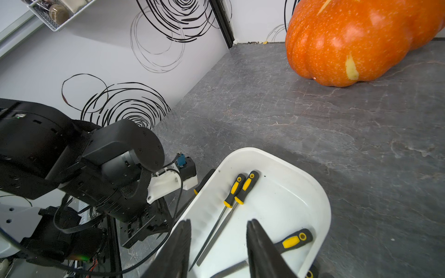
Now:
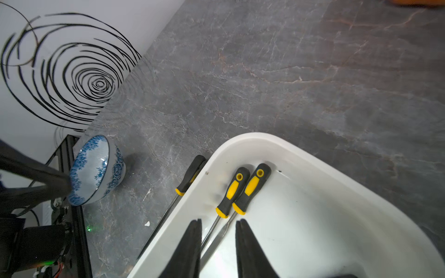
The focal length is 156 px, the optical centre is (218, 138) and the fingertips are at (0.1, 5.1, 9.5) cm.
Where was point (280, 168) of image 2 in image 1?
[265, 174]
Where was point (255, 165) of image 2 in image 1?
[249, 173]
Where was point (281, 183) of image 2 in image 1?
[265, 183]
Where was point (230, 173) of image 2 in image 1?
[233, 177]
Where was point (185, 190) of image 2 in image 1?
[201, 187]
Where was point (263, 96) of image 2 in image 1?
[255, 133]
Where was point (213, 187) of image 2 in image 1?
[222, 184]
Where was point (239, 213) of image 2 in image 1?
[240, 203]
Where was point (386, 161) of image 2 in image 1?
[323, 166]
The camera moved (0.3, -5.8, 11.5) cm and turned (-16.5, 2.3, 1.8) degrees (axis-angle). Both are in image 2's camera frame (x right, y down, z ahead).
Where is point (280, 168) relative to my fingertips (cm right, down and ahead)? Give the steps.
Match in image 1: (265, 174)
Lens distortion: small
Corrected for the turn = (265, 174) rotated by (16.5, -2.3, -1.8) degrees = (258, 127)
Parallax in y = 127 - 168 = -41 px
Pixels from centre = 127 - 138 = -11 px
Depth = (focal length * move down - pixels from centre * move ahead) / parallax = (156 * (-5.8) - (-11) * 11.5) / (-41) = (-904.8 - (-126.5)) / (-41) = -778.3 / (-41) = 19.0 cm
Right of the camera ≈ 7.7 cm
Down from the camera ≈ 3.4 cm
From the fingertips = (right, down, depth) - fingertips = (7.7, 3.4, 19.0) - (0.1, 5.1, 9.5) = (7.6, -1.7, 9.5) cm
Between the fingers? no
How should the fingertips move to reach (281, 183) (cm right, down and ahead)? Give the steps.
Match in image 1: (265, 183)
Lens distortion: small
Corrected for the turn = (265, 183) rotated by (16.5, -2.3, -1.8) degrees = (257, 135)
Parallax in y = 135 - 183 = -48 px
Pixels from centre = 135 - 138 = -3 px
Depth = (focal length * move down - pixels from centre * move ahead) / parallax = (156 * (-5.8) - (-3) * 11.5) / (-48) = (-904.8 - (-34.5)) / (-48) = -870.3 / (-48) = 18.1 cm
Right of the camera ≈ 7.3 cm
Down from the camera ≈ 4.9 cm
From the fingertips = (right, down, depth) - fingertips = (7.3, 4.9, 18.1) - (0.1, 5.1, 9.5) = (7.2, -0.2, 8.6) cm
Between the fingers? no
